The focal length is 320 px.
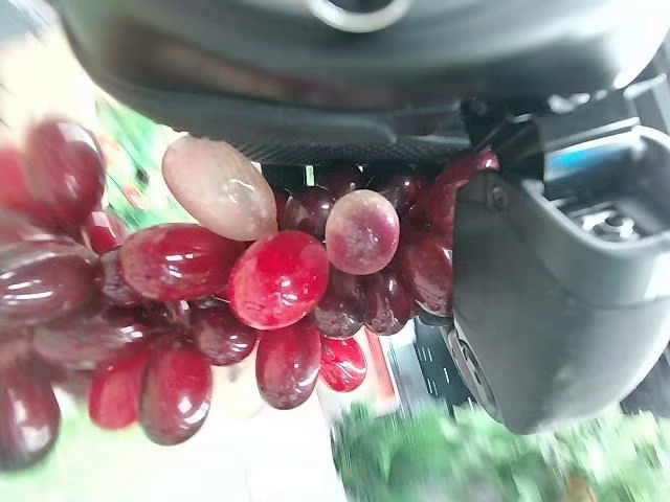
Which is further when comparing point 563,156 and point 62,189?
point 62,189

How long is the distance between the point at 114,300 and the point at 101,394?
27mm

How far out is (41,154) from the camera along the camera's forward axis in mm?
82

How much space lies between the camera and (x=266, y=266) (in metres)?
0.073

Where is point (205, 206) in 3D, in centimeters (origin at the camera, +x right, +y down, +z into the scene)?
(-3.4, -1.3, 7.4)

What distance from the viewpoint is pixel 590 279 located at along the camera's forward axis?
4.7 centimetres

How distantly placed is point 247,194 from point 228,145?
11 millimetres

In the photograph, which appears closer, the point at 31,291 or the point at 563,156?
the point at 563,156

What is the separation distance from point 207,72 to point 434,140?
4.5 centimetres

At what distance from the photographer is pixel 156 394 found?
0.289ft

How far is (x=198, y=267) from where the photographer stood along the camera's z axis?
8.1 centimetres

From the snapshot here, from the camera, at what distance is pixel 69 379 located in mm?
94

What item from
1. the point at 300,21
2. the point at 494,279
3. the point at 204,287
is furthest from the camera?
the point at 204,287

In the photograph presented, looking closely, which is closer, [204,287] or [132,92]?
[132,92]

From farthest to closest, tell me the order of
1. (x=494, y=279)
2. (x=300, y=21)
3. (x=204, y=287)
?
1. (x=204, y=287)
2. (x=494, y=279)
3. (x=300, y=21)

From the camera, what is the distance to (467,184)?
0.210 feet

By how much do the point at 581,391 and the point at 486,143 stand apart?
0.051 meters

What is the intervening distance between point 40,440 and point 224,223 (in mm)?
87

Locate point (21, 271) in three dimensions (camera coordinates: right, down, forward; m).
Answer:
(-0.080, 0.002, 0.076)

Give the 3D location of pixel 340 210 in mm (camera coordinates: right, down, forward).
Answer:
(-2, -13, 77)

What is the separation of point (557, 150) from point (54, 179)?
11.6cm

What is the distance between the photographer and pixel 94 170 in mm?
91

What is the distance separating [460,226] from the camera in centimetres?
6.9
